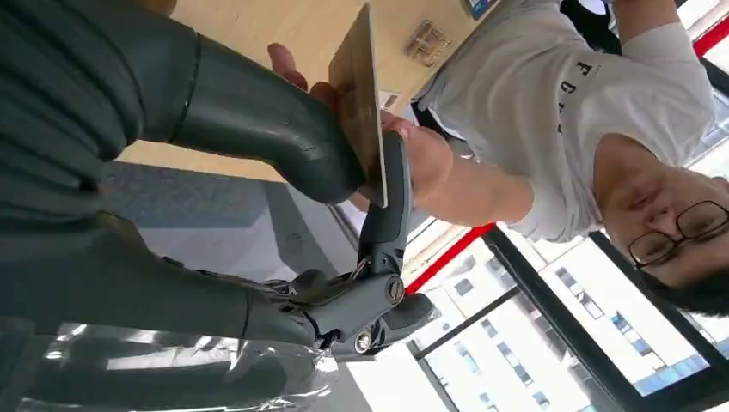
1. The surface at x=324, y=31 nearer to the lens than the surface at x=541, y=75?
Yes.
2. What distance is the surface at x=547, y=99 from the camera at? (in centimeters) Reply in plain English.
It's 75.1 cm away.
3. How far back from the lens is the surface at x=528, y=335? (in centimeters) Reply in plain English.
About 334.5 cm.
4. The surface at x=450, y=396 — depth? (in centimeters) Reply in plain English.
It's about 366.8 cm away.
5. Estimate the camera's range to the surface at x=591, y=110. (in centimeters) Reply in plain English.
Somewhere near 70.0 cm.
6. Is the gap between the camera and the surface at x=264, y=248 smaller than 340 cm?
Yes.
